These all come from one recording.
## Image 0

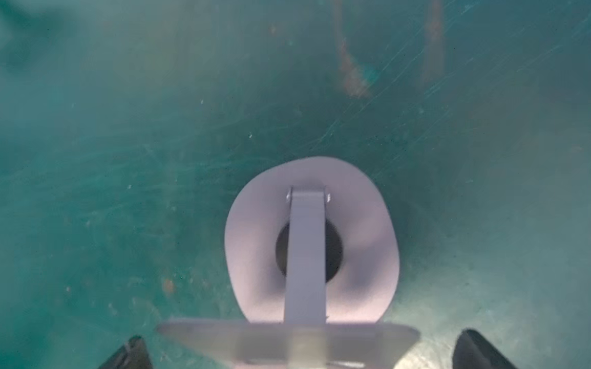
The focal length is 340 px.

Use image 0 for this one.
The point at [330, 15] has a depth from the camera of 17.7 cm.
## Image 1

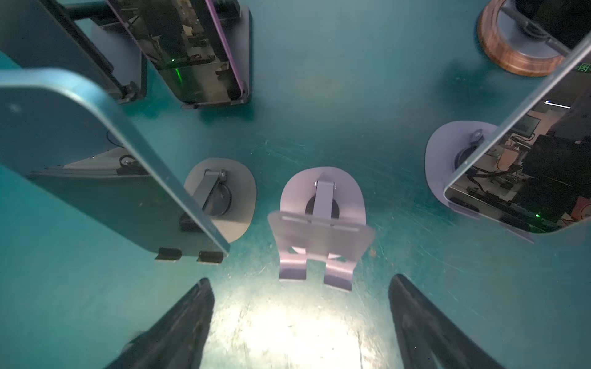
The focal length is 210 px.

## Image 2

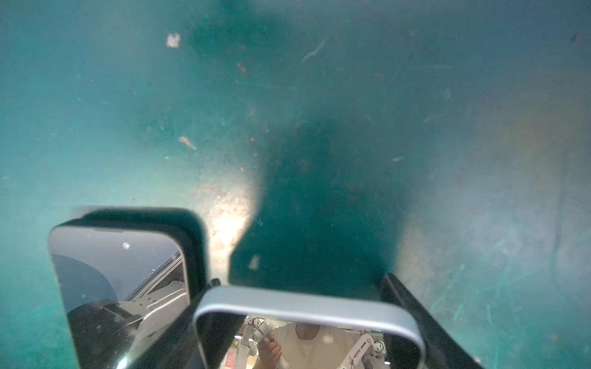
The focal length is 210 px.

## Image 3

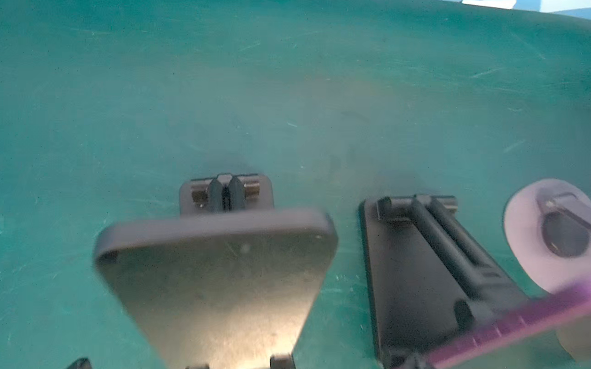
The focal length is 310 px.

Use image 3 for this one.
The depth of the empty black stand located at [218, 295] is 10.3 cm.
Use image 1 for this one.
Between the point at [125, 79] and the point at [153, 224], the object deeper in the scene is the point at [125, 79].
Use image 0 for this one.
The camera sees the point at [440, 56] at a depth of 17.0 cm.
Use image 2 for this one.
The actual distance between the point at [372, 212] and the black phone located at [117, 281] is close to 12.5 cm.
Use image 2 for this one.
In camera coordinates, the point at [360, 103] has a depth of 8.3 cm.
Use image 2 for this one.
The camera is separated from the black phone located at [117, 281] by 10.1 cm.
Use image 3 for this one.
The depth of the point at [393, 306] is 22.5 cm.
